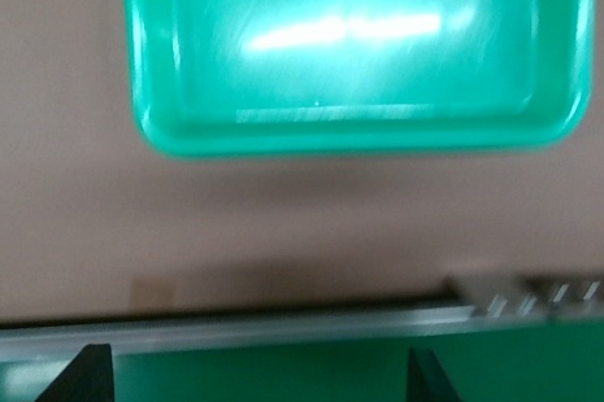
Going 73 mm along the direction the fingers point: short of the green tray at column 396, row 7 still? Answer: yep
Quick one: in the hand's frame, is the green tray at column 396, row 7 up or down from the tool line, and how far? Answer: It's 144 mm up.
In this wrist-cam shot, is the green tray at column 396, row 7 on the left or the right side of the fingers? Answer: Should be right.
